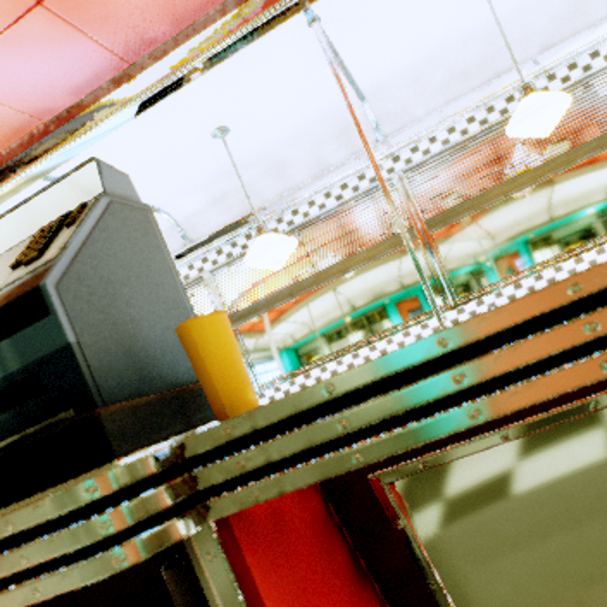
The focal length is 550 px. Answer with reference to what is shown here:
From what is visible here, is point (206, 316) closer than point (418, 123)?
Yes

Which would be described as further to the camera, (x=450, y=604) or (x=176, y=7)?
(x=176, y=7)

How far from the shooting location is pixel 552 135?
4440 millimetres

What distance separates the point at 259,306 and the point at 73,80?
2.42 metres

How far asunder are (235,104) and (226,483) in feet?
12.1

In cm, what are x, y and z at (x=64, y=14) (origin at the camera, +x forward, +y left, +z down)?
(288, 112, -135)

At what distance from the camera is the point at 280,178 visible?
5.03 m

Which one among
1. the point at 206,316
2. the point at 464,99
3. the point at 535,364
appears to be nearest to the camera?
the point at 535,364

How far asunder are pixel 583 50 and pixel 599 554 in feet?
14.6

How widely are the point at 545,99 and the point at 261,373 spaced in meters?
3.27

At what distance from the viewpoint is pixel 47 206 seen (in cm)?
110

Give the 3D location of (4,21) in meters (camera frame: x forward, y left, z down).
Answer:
(2.80, 1.35, -1.27)

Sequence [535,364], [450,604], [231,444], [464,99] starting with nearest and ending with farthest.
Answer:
[535,364], [231,444], [450,604], [464,99]

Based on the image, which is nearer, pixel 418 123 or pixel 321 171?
pixel 418 123

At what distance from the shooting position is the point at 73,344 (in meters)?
0.77

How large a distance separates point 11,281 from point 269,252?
309 cm

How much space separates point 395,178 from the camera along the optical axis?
4825 mm

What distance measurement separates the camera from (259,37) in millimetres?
3237

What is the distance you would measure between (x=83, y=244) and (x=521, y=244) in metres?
4.21

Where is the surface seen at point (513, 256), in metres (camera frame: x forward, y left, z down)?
(4.52, -1.75, -0.37)

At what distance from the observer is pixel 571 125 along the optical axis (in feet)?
14.2

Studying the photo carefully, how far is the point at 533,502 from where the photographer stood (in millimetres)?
840

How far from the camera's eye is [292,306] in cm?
517
